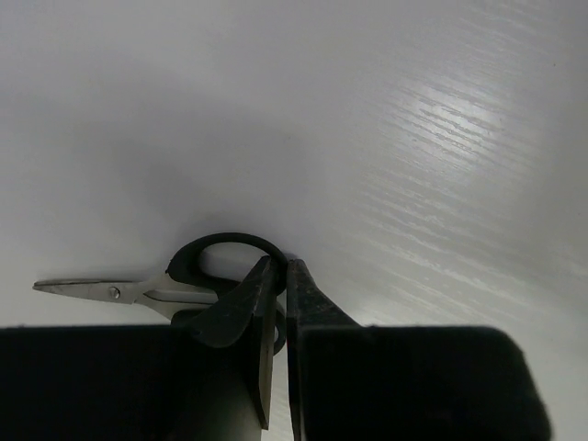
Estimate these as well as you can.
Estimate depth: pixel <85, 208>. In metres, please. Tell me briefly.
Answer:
Depth: 0.15 metres.
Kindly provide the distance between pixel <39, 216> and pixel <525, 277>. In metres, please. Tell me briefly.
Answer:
They're about 0.21 metres apart.
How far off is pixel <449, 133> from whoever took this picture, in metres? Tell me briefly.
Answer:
That's 0.13 metres.
